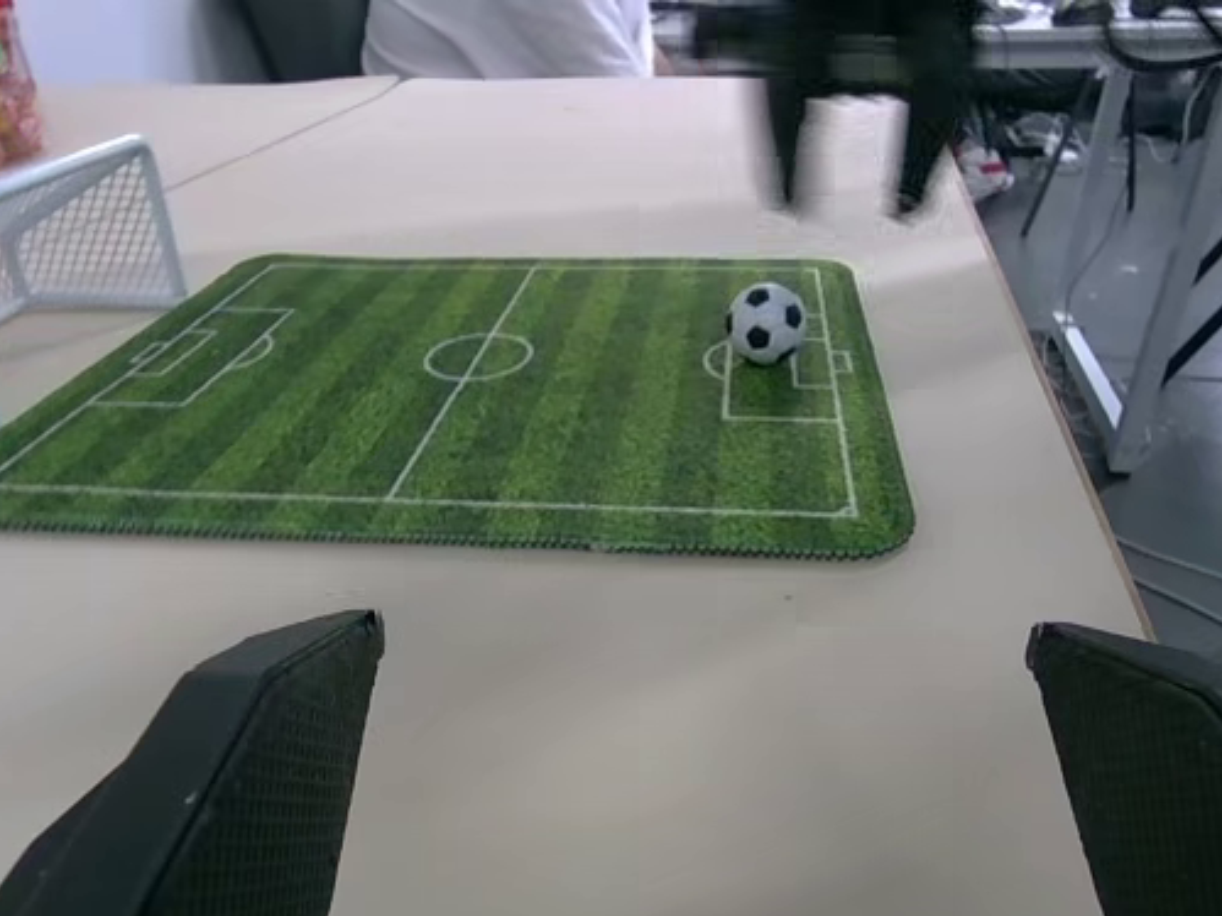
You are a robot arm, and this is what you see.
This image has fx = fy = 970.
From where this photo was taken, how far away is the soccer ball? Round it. 26cm
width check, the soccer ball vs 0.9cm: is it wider yes
